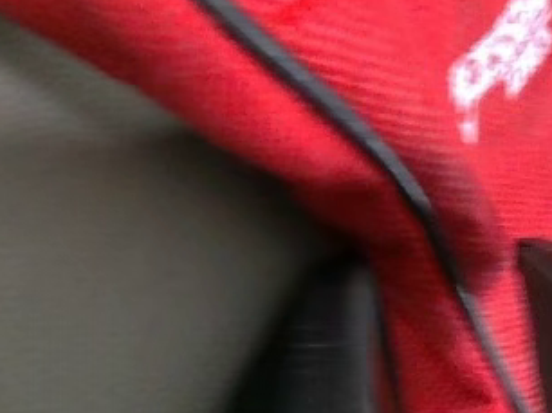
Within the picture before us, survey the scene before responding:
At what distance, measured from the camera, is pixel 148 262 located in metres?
0.081

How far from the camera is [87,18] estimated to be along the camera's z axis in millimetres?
65

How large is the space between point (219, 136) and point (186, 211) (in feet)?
0.052

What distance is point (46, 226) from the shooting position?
0.073m

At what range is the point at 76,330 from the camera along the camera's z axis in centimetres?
7.6

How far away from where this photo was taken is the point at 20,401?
0.073m

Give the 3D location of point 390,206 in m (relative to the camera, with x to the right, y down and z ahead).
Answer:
(0.014, 0.000, 0.084)

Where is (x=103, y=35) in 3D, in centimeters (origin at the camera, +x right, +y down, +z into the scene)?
(-1.5, -1.6, 6.5)

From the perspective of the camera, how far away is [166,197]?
82 millimetres

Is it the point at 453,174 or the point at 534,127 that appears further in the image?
the point at 534,127

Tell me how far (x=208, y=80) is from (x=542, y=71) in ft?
0.298

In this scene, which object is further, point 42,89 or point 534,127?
point 534,127

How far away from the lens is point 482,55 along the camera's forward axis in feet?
0.376

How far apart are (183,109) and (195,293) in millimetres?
25

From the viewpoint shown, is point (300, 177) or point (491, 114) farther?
point (491, 114)

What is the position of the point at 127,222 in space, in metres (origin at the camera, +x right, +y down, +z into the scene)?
(-0.016, 0.002, 0.079)

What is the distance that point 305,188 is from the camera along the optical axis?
8.0 cm

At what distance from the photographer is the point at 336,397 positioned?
2.68 inches
